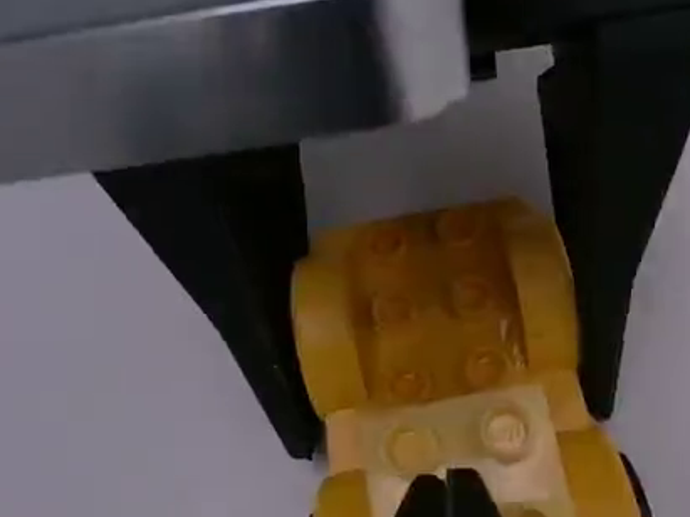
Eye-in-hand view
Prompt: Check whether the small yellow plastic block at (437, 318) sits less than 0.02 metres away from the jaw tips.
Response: no

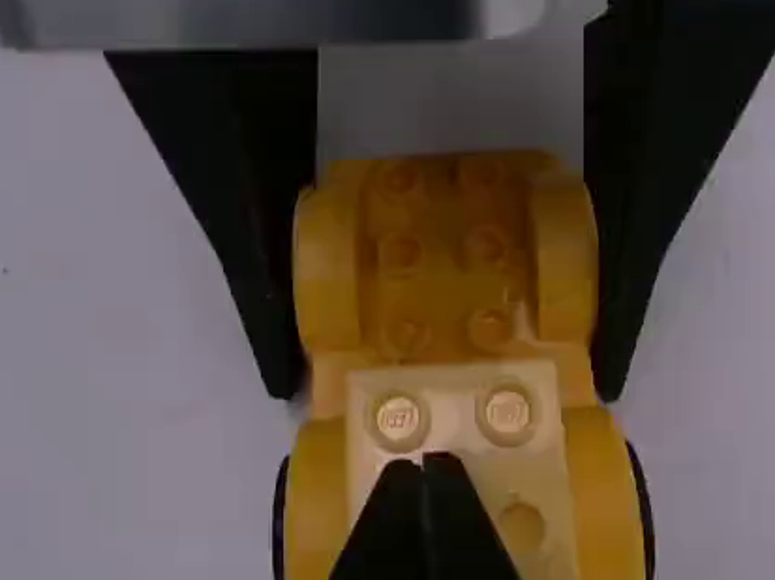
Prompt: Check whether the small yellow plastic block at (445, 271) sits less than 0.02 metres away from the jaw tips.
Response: no

